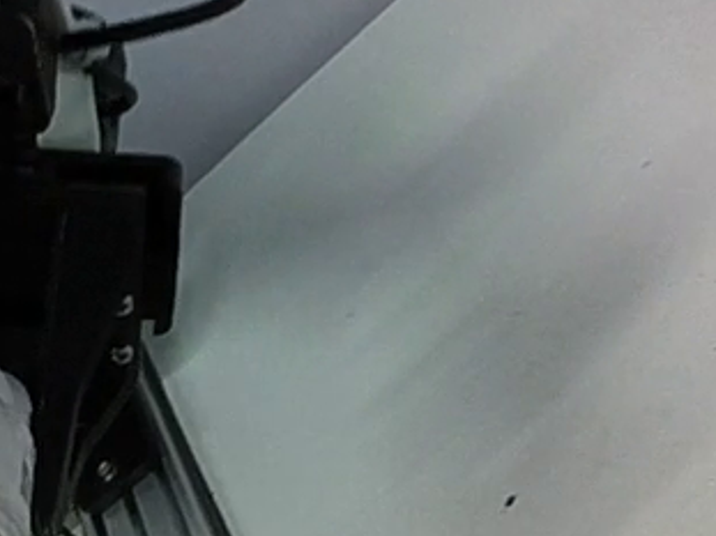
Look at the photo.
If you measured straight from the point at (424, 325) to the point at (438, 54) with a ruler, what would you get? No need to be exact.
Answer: About 0.26 m
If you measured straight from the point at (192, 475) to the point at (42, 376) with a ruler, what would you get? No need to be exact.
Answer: About 0.34 m
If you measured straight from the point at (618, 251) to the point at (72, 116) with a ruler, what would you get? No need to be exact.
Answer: About 0.31 m
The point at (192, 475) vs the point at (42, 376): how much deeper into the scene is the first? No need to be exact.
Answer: About 0.32 m
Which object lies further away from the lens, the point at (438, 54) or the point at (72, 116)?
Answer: The point at (438, 54)
